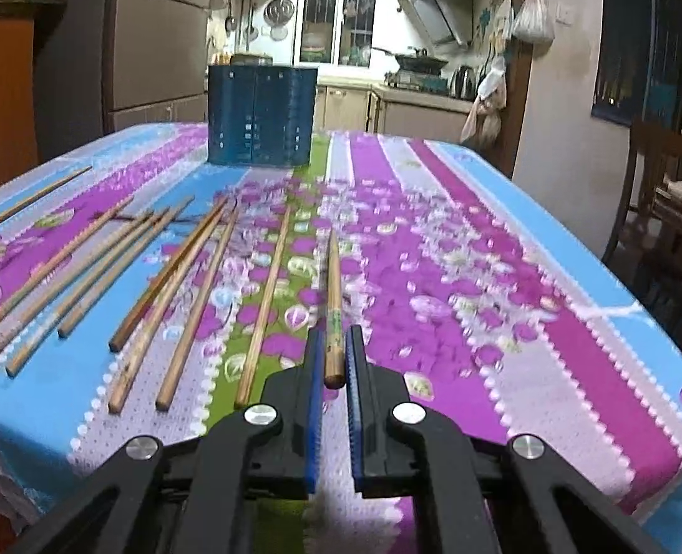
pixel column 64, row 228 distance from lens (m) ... 0.296
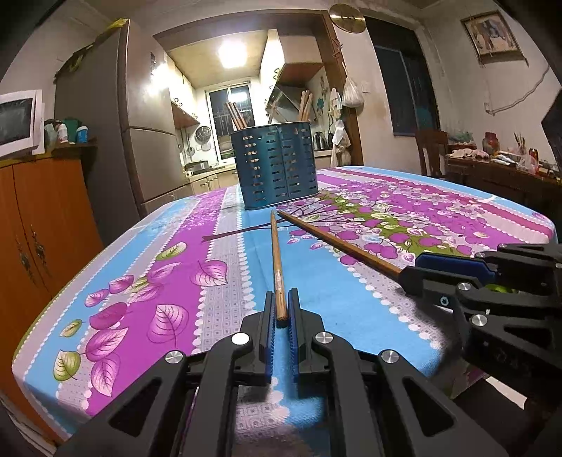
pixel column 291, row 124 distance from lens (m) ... 0.337
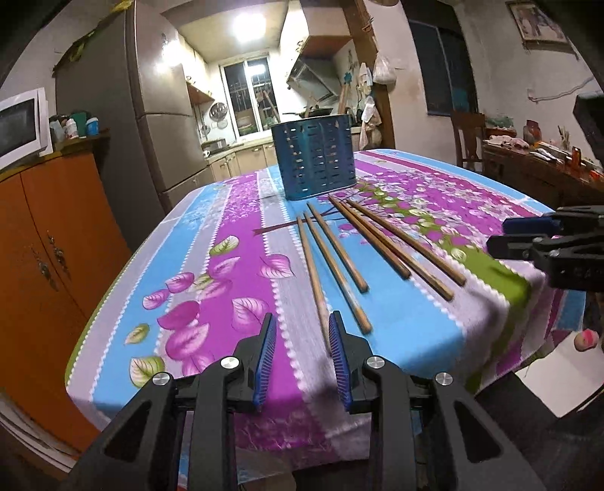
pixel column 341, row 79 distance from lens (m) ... 1.844
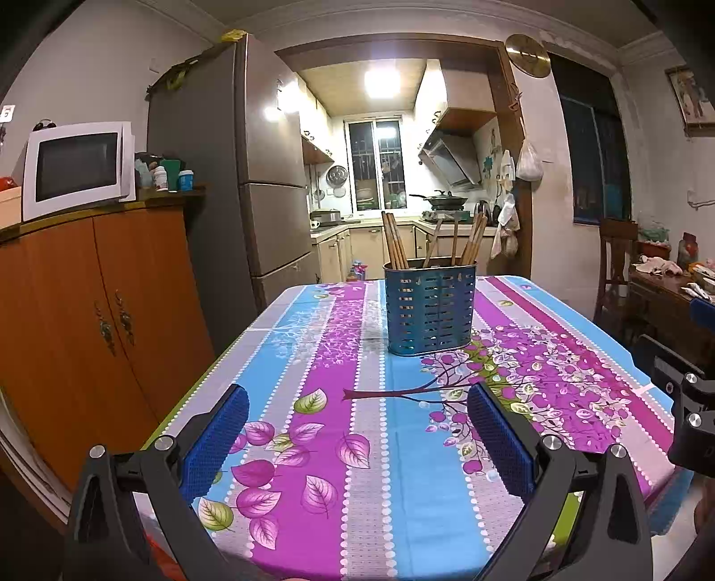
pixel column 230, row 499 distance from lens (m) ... 0.200
